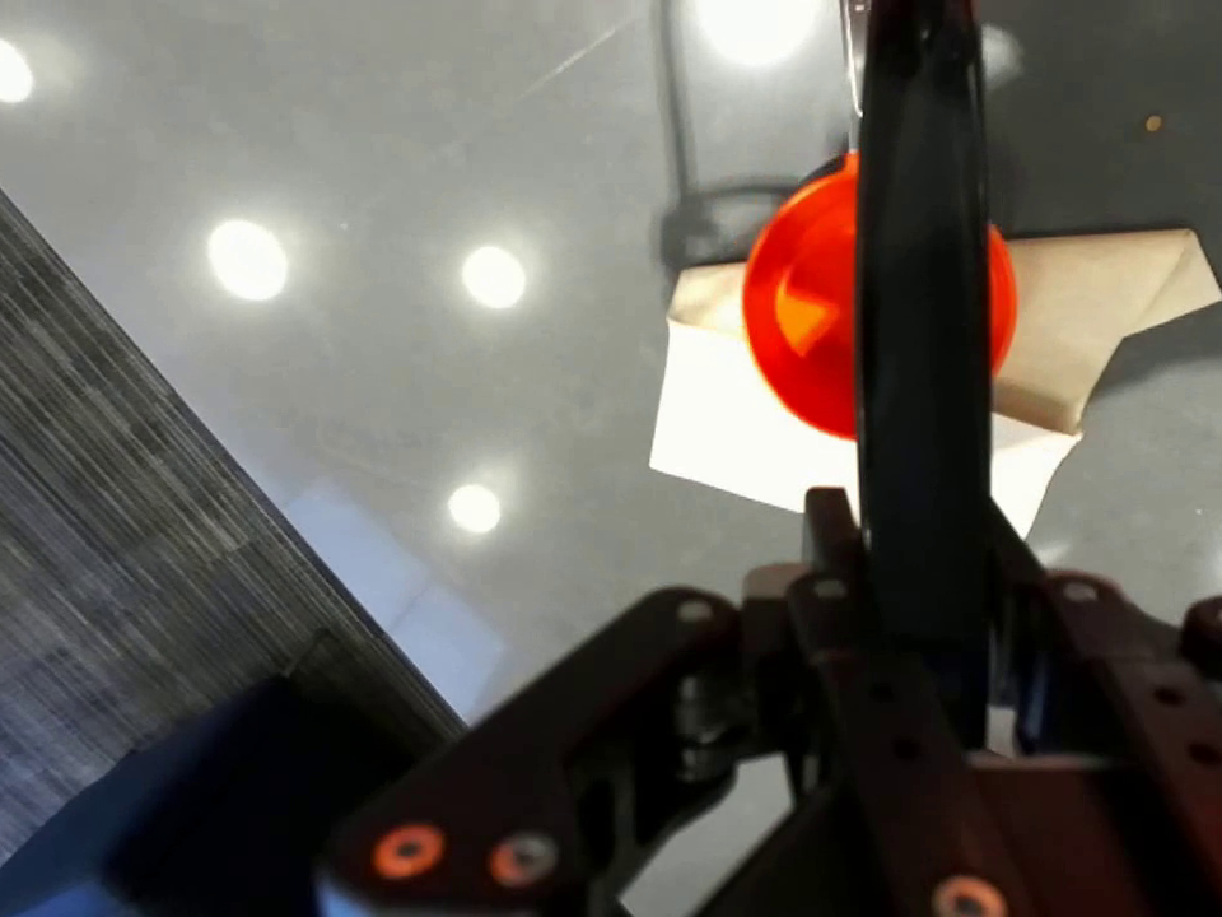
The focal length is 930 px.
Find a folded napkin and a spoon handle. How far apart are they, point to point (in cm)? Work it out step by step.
Folded napkin: pixel (738, 406), depth ≈ 39.6 cm
Spoon handle: pixel (926, 293), depth ≈ 13.4 cm
Difference in the image plane ≈ 2.7 cm
Depth difference = 39.6 - 13.4 = 26.2 cm
Distance = √(difference in the image plane² + depth difference²) = √(2.7² + 26.2²) = 26.3 cm
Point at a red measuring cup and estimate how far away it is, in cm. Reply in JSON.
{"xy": [802, 320], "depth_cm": 32.8}
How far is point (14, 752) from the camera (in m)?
2.485
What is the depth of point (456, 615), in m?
0.503
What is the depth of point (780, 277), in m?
0.320
